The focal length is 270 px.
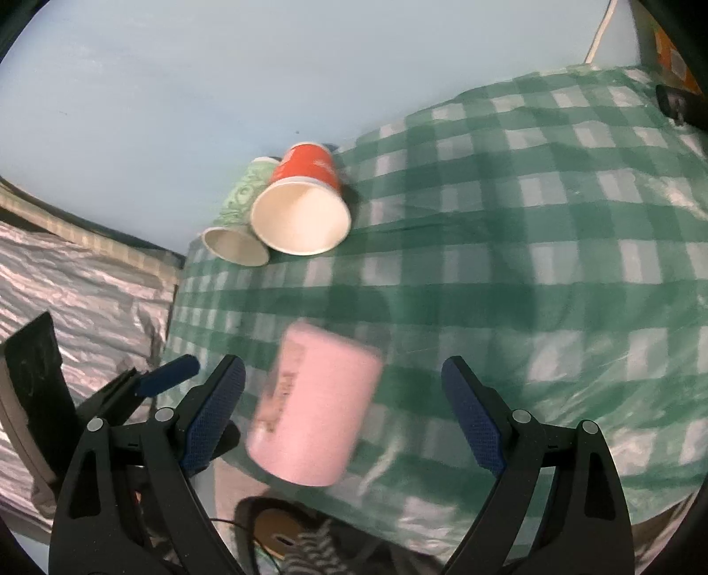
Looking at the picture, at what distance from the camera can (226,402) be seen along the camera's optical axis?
91 millimetres

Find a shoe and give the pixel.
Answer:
(301, 544)

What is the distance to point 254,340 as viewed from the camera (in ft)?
0.973

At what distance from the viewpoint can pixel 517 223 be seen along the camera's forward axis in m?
0.161

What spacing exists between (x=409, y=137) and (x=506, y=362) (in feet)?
0.769

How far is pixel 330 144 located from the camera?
1.066 feet

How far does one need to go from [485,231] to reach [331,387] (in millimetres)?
149

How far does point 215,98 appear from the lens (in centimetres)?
24.6

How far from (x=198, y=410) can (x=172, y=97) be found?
36.4 cm

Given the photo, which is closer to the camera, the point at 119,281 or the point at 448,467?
the point at 448,467

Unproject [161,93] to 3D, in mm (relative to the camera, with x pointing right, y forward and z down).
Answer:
(-230, 219, -246)

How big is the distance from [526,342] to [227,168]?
1.422 ft

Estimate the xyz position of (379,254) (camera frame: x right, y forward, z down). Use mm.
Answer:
(31, 229, -29)

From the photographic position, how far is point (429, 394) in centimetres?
16.5

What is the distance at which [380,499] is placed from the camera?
0.153 metres

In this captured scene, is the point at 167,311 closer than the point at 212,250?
No

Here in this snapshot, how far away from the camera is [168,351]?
1.571 ft

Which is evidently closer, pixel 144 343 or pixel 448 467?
pixel 448 467
